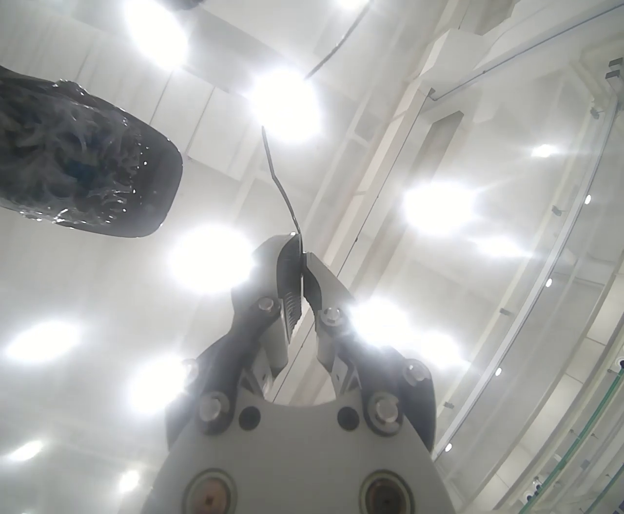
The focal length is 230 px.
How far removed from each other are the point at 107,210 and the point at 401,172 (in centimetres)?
540.9

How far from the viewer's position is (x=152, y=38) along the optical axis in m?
3.342

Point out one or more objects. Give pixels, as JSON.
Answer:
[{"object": "strip", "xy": [284, 194]}]

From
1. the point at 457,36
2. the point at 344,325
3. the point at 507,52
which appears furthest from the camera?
the point at 457,36

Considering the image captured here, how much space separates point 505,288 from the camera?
11.067 ft

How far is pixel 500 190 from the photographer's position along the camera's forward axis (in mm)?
3752

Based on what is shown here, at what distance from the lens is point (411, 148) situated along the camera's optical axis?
485.4 centimetres

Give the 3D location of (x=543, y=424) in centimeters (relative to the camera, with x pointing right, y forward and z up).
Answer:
(381.0, 328.3, -266.3)

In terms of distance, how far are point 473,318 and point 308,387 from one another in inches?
135.71

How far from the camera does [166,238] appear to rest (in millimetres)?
3520

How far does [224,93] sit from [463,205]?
14.475 feet

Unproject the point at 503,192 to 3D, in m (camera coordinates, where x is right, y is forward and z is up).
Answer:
(3.329, 3.714, 1.068)

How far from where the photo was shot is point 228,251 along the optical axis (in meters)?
3.967

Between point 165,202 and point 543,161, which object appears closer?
point 165,202

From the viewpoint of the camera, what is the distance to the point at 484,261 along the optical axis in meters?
3.645

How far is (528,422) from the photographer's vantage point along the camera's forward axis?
3.270 metres

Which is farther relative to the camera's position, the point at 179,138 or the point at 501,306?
the point at 179,138

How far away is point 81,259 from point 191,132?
2.533 m
